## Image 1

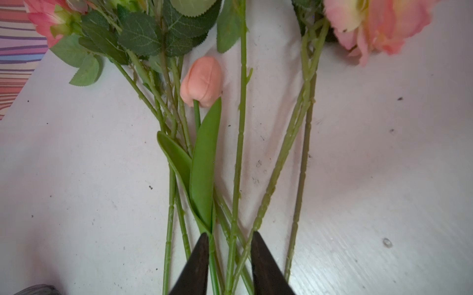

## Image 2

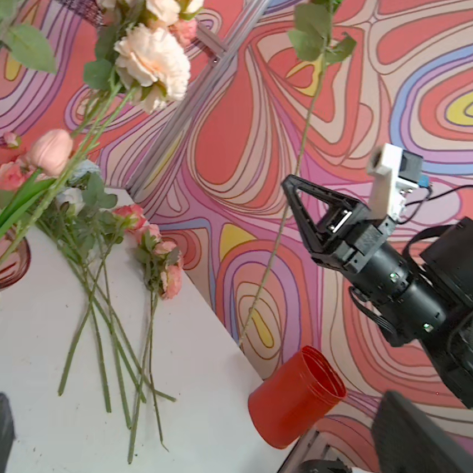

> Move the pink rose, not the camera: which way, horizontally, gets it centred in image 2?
right
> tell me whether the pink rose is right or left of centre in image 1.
right
